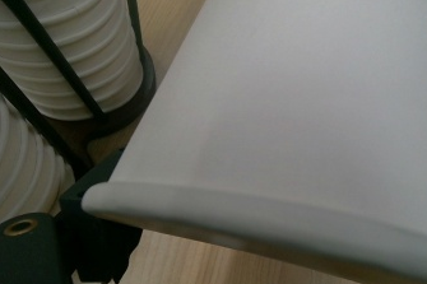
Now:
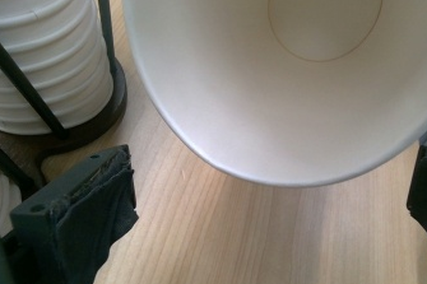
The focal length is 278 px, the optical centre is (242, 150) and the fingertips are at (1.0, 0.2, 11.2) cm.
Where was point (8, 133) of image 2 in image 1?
[57, 119]
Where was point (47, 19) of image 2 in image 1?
[86, 13]
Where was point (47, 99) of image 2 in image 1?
[89, 87]
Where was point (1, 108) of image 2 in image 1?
[51, 97]
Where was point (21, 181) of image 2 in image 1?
[72, 160]
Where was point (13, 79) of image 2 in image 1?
[61, 70]
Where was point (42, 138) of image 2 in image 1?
[86, 123]
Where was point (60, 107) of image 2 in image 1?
[99, 94]
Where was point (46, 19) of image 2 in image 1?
[85, 13]
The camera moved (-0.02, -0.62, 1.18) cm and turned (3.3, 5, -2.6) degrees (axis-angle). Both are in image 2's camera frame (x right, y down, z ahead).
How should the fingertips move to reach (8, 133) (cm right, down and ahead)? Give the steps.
Same point in image 1: (57, 119)
Lens distortion: small
Without the rotation = (57, 119) rotated by (-3.3, -5, 2.6) degrees = (22, 124)
Parallax in x = 22 - 8 = 14 px
Pixels from centre = 22 - 242 = -220 px
Depth = (focal length × move right - pixels from centre × move ahead) / parallax = (278 × (-0.02) - (-220) × 1.18) / 14 = (-5.56 - (-259.6)) / 14 = 254.04 / 14 = 18.1 cm
Right of the camera ≈ -15.4 cm
Down from the camera ≈ -1.2 cm
Offset = (right, down, depth) - fingertips = (-15.4, -1.2, 18.1) - (1.0, 0.2, 11.2) = (-16.4, -1.4, 6.9) cm
Between the fingers? no
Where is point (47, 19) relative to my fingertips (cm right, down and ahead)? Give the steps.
Same point in image 1: (86, 13)
Lens distortion: small
Without the rotation = (86, 13) rotated by (-3.3, -5, 2.6) degrees = (64, 18)
Parallax in x = 64 - 47 = 17 px
Pixels from centre = 64 - 242 = -178 px
Depth = (focal length × move right - pixels from centre × move ahead) / parallax = (278 × (-0.02) - (-178) × 1.18) / 17 = (-5.56 - (-210.04)) / 17 = 204.48 / 17 = 12.0 cm
Right of the camera = (x - centre x) × depth / focal length = (47 - 242) × 12.0 / 278 = -8.4 cm
Down from the camera = (y - centre y) × depth / focal length = (19 - 150) × 12.0 / 278 = -5.7 cm
Offset = (right, down, depth) - fingertips = (-8.4, -5.7, 12.0) - (1.0, 0.2, 11.2) = (-9.4, -5.9, 0.8) cm
Between the fingers? no
